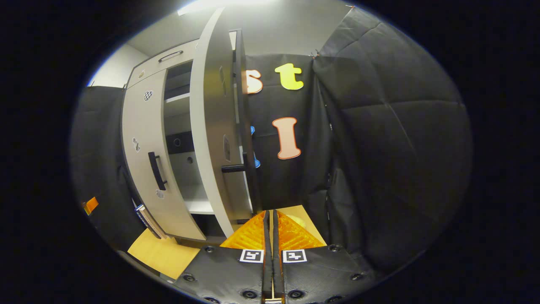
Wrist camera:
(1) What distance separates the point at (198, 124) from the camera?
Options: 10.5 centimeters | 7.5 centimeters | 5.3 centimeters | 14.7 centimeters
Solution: 10.5 centimeters
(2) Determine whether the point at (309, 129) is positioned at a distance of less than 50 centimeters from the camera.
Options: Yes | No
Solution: No
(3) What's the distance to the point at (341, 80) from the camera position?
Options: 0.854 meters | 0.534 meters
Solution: 0.534 meters
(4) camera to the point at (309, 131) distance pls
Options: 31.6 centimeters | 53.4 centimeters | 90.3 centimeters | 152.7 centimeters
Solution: 90.3 centimeters
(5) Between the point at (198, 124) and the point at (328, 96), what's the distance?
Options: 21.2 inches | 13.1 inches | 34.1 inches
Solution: 34.1 inches
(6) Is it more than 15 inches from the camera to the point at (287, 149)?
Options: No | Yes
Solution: Yes
